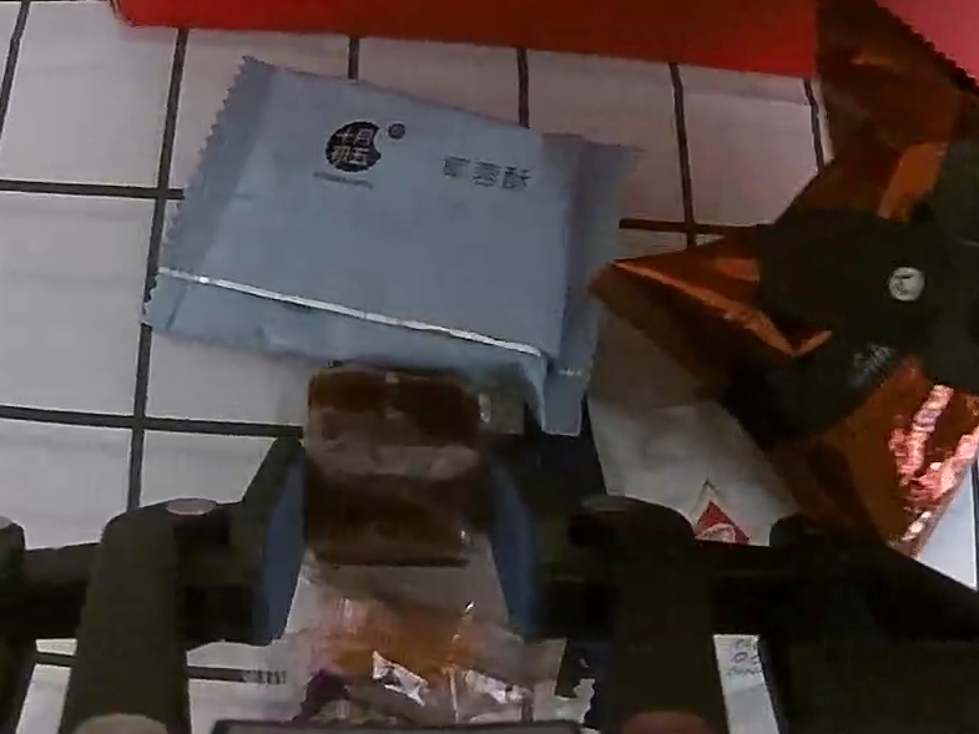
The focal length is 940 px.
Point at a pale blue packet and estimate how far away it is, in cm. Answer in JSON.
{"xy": [346, 222], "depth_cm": 17.5}
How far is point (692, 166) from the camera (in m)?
0.206
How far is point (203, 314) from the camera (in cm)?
17.6
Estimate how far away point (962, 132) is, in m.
0.144
